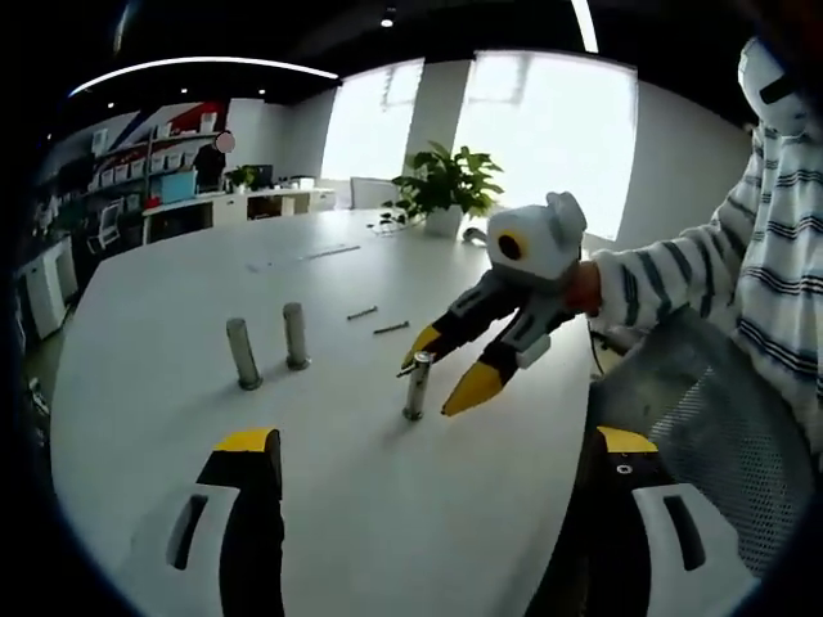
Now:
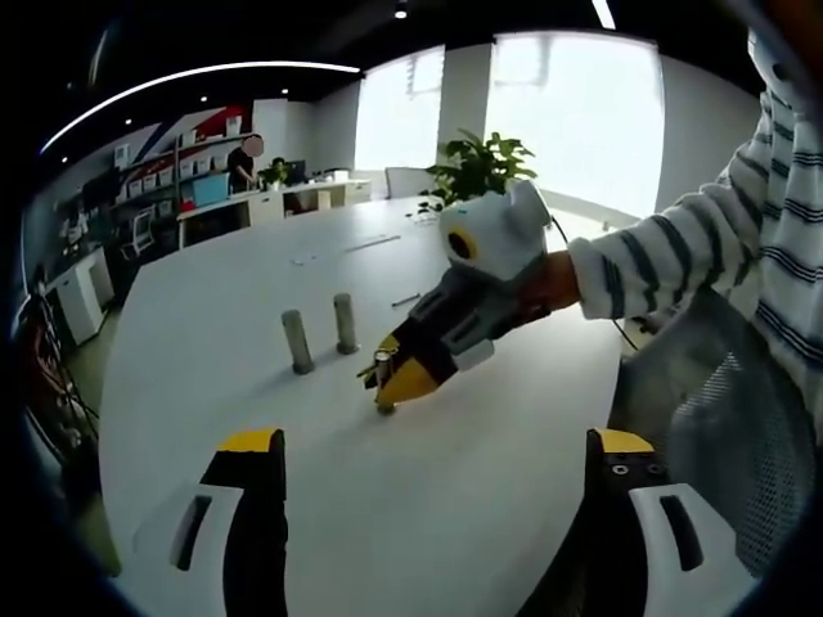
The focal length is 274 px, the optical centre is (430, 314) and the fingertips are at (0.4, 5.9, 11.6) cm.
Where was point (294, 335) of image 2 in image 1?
[239, 347]
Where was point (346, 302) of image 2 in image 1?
[297, 313]
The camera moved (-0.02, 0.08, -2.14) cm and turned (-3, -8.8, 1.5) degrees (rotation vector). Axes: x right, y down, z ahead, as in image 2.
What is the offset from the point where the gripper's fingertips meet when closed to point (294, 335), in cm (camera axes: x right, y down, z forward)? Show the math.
In image 1: (239, 347)
Lens distortion: too large to triangulate
Estimated depth ≈ 23.5 cm
Right of the camera ≈ -12.9 cm
Down from the camera ≈ 2.0 cm
Offset = (right, down, depth) - fingertips = (-12.9, 2.0, 23.5) - (0.4, 5.9, 11.6) = (-13.3, -3.9, 11.9) cm
Is that point where the fingertips would close? no
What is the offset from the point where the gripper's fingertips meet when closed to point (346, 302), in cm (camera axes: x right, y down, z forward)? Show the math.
In image 1: (297, 313)
Lens distortion: small
Without the rotation = (297, 313) rotated by (3, 8.8, -1.5) degrees = (345, 302)
Shift in x = 345 - 346 = -1 px, too small to triangulate
Estimated depth ≈ 26.3 cm
Right of the camera ≈ -8.4 cm
Down from the camera ≈ -1.1 cm
Offset = (right, down, depth) - fingertips = (-8.4, -1.1, 26.3) - (0.4, 5.9, 11.6) = (-8.8, -7.0, 14.7) cm
Is that point where the fingertips would close? no
